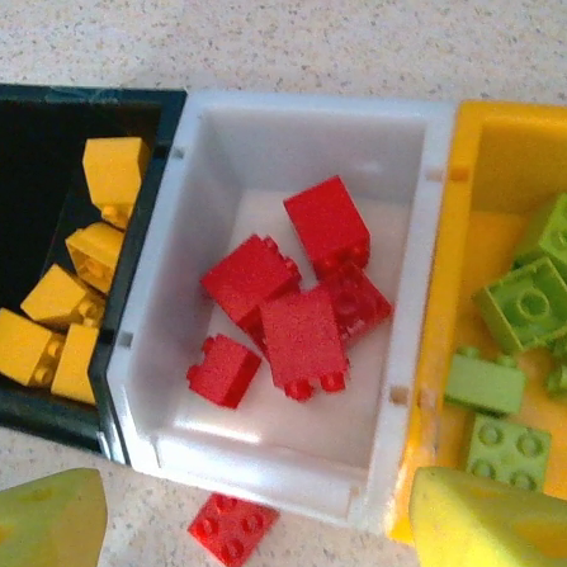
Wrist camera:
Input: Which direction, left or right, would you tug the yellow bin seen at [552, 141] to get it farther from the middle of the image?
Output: Right.
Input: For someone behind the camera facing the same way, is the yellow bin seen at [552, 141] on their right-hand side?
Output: Yes.
